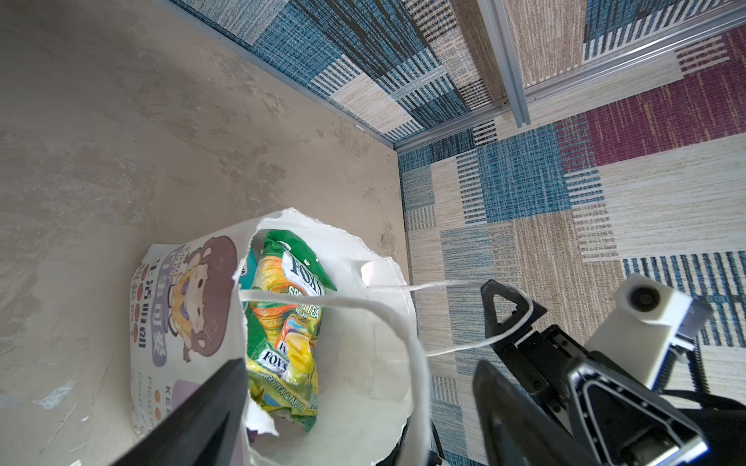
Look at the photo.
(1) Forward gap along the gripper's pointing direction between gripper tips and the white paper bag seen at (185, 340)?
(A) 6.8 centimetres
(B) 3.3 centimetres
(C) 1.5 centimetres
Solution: (A) 6.8 centimetres
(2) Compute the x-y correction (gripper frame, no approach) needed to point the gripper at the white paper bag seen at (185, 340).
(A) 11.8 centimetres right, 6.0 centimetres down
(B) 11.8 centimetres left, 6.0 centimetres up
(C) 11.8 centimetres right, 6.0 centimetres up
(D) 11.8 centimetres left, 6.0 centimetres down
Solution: (D) 11.8 centimetres left, 6.0 centimetres down
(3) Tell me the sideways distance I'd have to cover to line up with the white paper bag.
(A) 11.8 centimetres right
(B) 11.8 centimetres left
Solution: (B) 11.8 centimetres left
